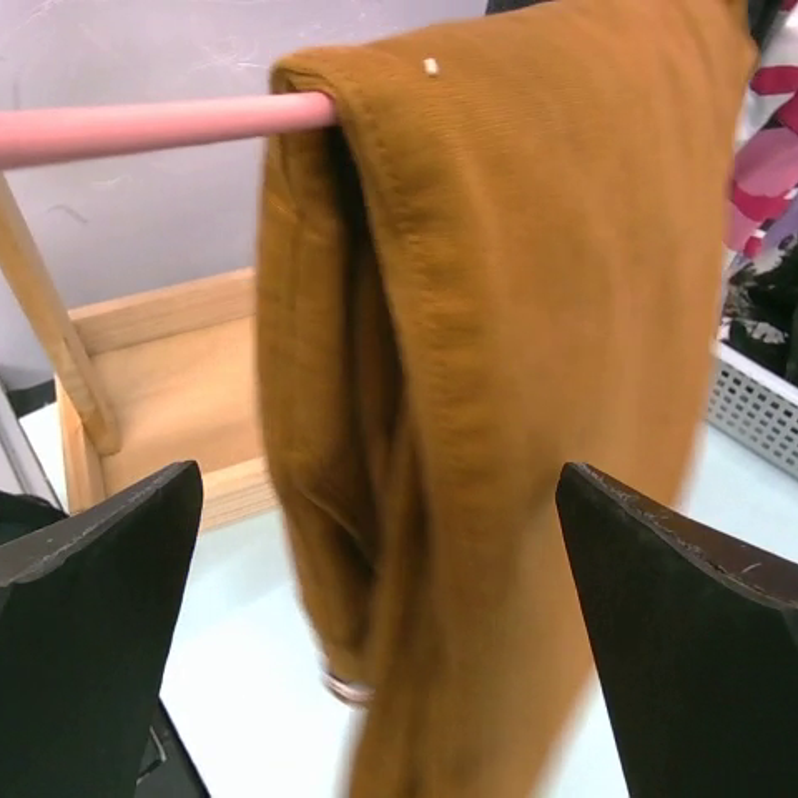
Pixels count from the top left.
The side of the gripper that the rust-brown trousers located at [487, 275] is on is the right.
